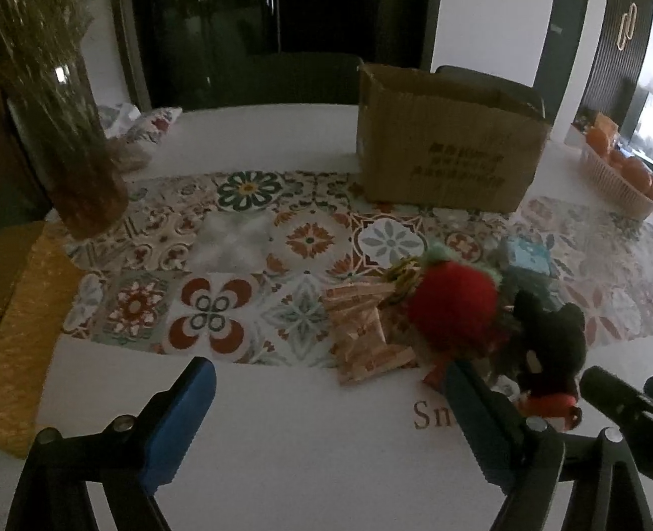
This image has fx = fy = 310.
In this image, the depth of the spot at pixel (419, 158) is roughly 13 in.
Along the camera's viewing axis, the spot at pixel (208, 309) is 11 in out.
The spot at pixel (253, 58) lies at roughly 23 in from the camera.
